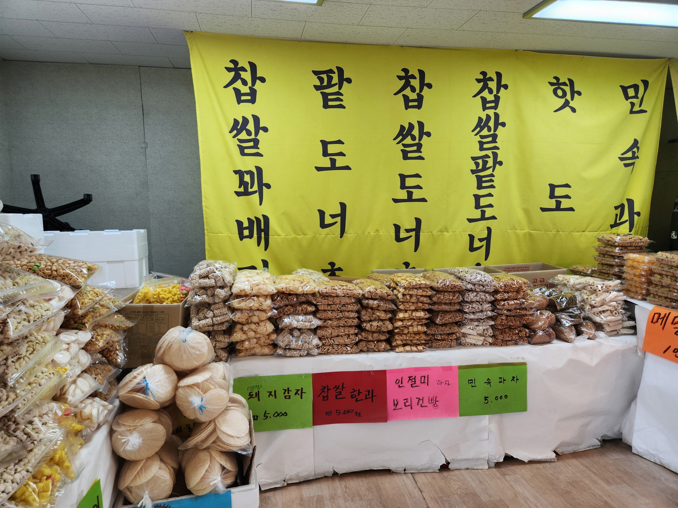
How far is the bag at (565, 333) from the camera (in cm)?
250.4
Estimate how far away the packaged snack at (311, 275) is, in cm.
252.3
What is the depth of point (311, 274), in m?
2.488
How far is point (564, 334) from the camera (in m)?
2.462
